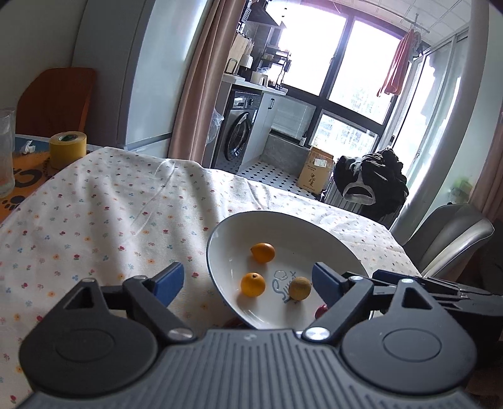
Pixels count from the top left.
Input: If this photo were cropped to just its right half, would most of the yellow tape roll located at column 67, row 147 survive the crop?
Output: no
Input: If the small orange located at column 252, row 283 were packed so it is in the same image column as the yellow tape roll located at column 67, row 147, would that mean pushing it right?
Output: no
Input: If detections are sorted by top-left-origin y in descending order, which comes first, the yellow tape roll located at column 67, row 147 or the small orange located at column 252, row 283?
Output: the small orange
